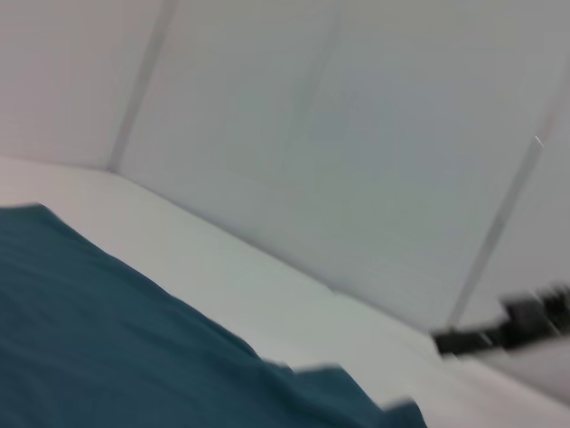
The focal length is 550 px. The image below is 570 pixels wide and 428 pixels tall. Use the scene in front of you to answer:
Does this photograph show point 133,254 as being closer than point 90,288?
No

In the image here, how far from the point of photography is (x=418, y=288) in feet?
2.827

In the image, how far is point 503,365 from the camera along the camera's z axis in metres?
0.797

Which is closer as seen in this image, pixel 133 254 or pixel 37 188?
pixel 133 254

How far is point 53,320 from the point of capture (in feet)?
1.549

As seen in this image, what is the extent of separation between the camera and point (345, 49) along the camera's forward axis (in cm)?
93.9

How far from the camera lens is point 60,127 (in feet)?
3.455

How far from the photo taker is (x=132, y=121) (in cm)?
117.8

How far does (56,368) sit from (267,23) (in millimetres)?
783

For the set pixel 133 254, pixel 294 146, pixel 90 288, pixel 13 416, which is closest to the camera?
pixel 13 416

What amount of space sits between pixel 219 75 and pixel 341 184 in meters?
0.342

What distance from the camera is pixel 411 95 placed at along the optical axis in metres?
0.878

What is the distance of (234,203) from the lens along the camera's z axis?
104.7cm

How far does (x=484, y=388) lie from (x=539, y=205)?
10.45 inches

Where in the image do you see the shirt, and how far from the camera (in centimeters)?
(113, 339), 47.5 centimeters

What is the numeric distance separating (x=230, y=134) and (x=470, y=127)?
1.451 feet

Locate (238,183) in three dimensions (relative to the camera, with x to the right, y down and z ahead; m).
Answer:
(-0.088, -0.058, 1.043)

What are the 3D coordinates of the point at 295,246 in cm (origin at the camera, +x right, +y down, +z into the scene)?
(1.9, 5.7, 97.6)
